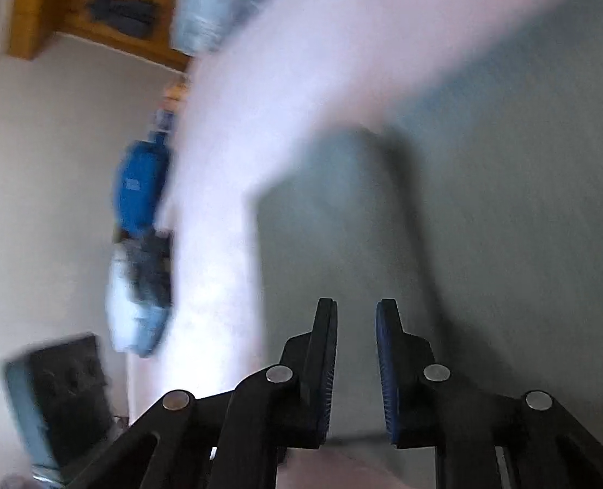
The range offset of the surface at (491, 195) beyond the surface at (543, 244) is 1 inch.
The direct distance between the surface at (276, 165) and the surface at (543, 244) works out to 11 inches.
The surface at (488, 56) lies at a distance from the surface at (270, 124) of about 11 inches.
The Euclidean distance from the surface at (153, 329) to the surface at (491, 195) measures 25 inches.
